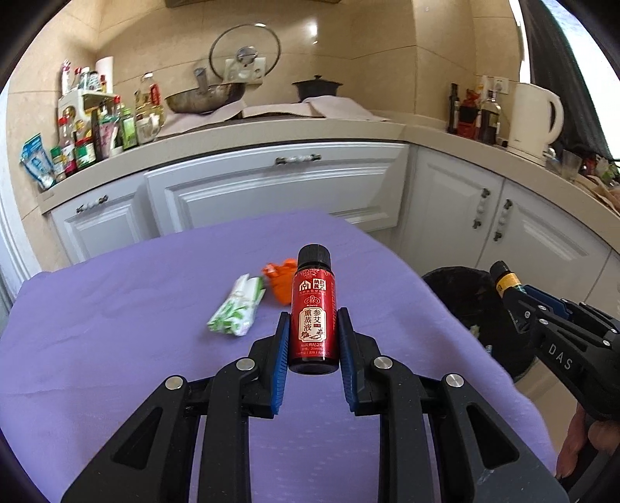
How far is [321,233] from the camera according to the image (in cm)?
38.5

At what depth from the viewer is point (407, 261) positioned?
2.944 ft

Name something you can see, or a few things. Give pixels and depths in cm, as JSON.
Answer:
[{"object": "orange crumpled wrapper", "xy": [280, 281], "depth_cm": 24.9}, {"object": "small red bottle", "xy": [312, 313], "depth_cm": 10.8}, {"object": "green-and-white wrapper", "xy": [238, 305], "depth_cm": 22.4}, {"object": "bin", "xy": [461, 294], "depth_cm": 43.7}, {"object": "purple-covered table", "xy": [116, 310], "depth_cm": 23.2}, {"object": "wok", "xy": [204, 97], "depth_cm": 56.7}]

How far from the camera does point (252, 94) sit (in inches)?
35.73

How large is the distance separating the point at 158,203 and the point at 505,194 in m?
0.875

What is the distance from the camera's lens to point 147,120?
1.642 ft

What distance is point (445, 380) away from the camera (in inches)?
2.50

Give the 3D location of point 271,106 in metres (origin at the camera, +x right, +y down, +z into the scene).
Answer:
(-0.125, -0.457, 0.593)

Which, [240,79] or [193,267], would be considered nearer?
[193,267]

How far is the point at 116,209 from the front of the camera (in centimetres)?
47.7

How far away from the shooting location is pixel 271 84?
904 mm

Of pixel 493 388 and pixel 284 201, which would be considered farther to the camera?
pixel 284 201

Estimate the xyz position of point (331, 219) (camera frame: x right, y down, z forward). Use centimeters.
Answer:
(3.4, -7.4, 43.5)

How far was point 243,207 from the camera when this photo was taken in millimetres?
594

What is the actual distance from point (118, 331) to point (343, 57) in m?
1.418

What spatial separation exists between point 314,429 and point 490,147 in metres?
0.653

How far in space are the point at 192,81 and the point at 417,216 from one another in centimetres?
114.3

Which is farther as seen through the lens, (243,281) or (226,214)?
(226,214)
